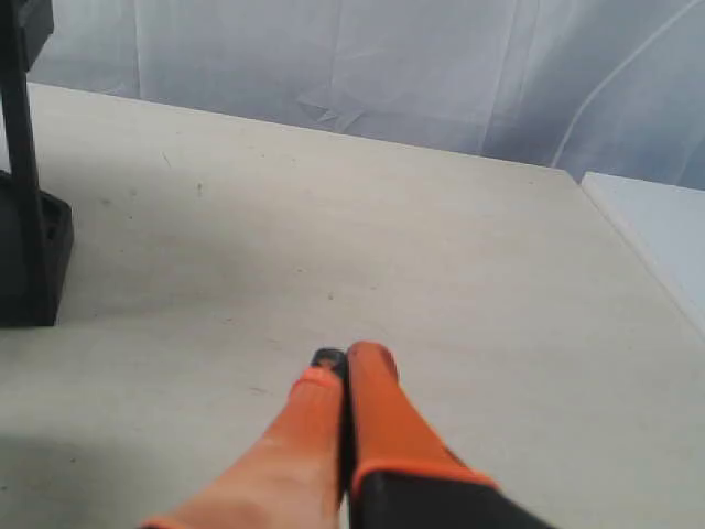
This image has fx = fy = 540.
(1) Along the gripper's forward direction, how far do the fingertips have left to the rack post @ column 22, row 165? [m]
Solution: 0.177 meters
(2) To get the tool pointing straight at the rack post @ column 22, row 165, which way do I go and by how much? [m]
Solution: 0.165 meters left and 0.011 meters up
